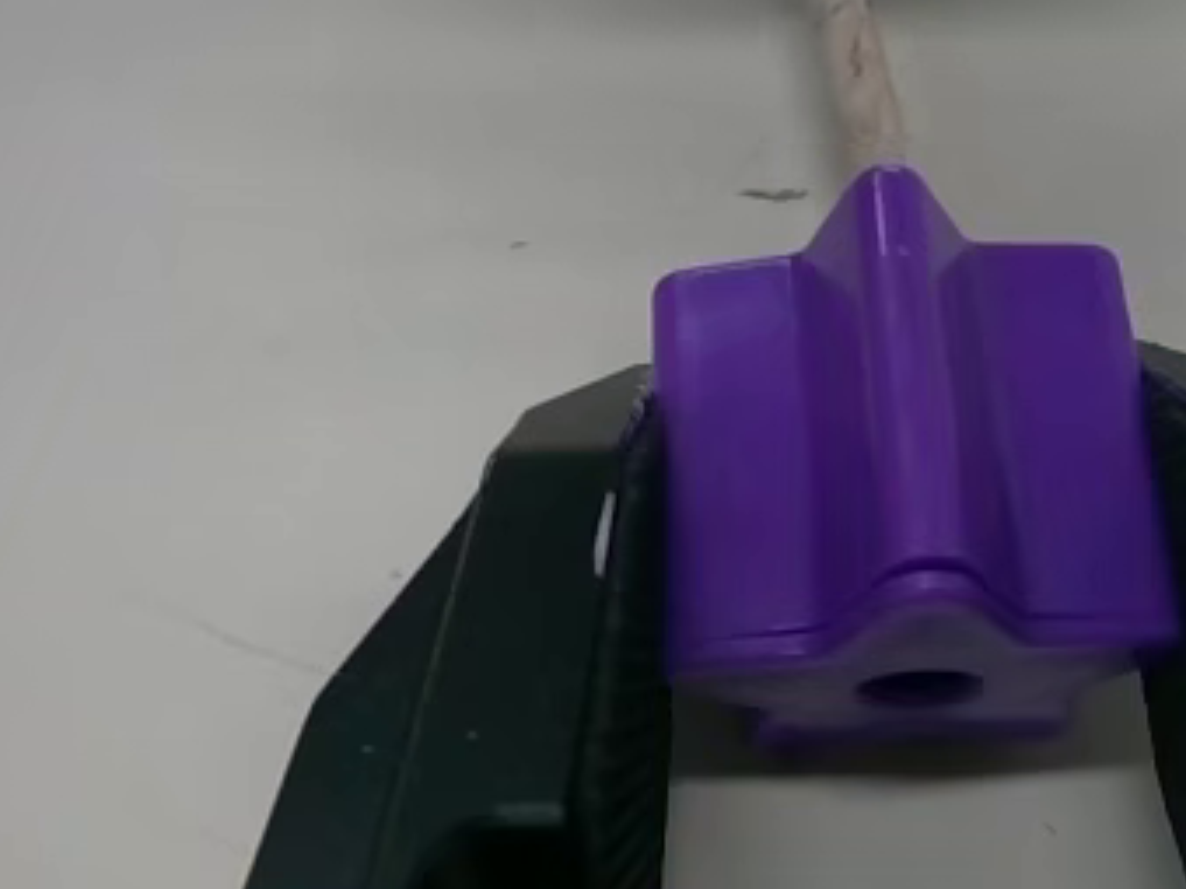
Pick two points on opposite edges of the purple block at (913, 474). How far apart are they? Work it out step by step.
Physical size: about 3.6 cm
Endpoints: (898, 168), (926, 734)
Apparent size = sqrt((926 - 898)^2 + (734 - 168)^2) = 567 px
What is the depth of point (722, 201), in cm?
11.8
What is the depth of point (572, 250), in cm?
11.4
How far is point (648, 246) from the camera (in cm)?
11.5
